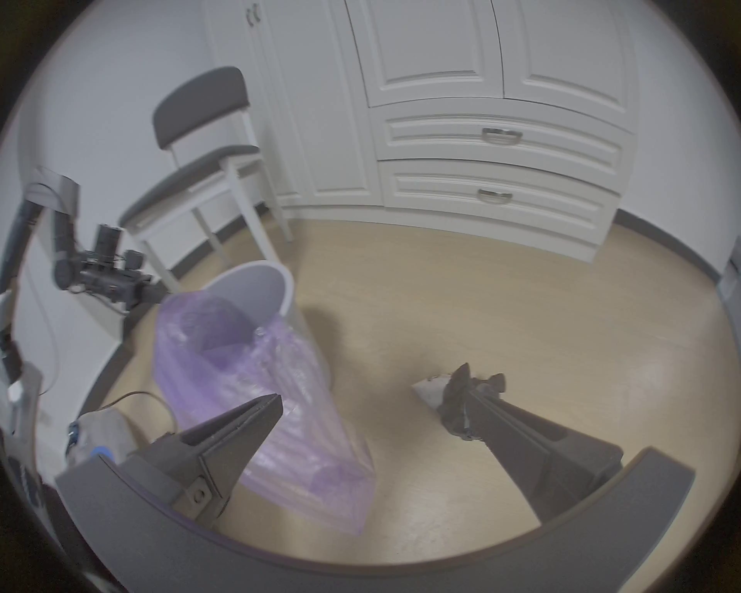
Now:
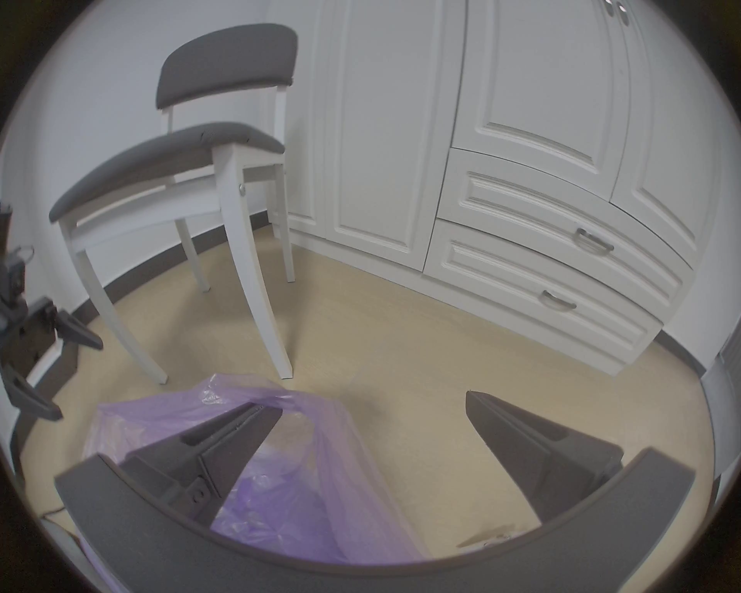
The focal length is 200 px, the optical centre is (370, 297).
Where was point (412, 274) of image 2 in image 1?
[378, 210]
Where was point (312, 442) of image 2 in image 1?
[307, 322]
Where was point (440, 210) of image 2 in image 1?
[378, 155]
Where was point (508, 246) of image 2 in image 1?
[434, 163]
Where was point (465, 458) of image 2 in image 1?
[417, 318]
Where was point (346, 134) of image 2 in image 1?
[300, 123]
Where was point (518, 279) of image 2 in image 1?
[453, 187]
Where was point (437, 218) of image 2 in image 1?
[378, 161]
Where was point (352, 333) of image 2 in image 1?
[336, 259]
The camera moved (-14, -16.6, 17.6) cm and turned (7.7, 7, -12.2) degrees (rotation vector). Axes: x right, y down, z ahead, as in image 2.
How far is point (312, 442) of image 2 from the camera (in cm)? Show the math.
In image 1: (307, 322)
Lens distortion: too large to triangulate
Depth ~ 30.0 cm
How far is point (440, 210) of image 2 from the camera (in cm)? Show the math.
In image 1: (378, 155)
Lens distortion: too large to triangulate
Depth ~ 48.3 cm
